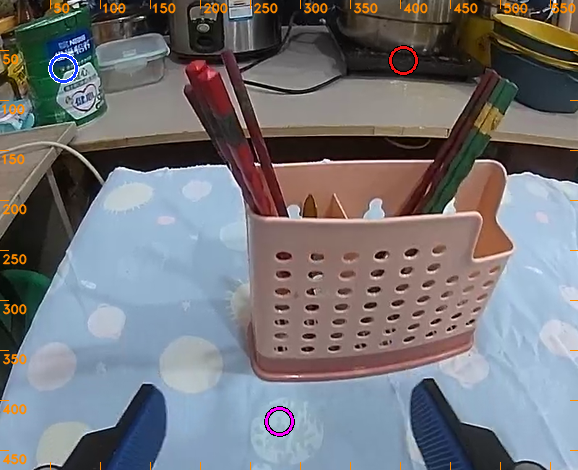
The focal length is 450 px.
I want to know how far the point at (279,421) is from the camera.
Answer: 11.4 inches
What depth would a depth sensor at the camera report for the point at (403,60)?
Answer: 30.0 inches
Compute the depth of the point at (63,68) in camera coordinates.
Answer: 23.0 inches
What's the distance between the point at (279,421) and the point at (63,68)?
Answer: 23.3 inches
